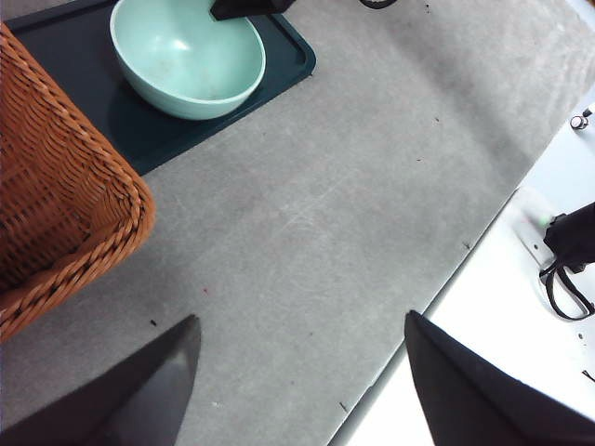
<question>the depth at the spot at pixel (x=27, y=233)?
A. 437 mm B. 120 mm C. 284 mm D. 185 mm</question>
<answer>C</answer>
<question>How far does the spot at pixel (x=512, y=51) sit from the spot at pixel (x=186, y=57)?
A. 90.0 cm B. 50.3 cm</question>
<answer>B</answer>
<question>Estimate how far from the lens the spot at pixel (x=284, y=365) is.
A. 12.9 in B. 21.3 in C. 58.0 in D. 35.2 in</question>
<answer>A</answer>
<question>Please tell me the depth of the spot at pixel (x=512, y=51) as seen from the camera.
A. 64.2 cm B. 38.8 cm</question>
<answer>A</answer>
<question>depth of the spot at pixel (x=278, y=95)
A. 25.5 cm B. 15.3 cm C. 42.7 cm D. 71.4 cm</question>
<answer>C</answer>
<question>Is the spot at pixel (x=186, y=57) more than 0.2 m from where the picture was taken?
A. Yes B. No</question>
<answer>A</answer>
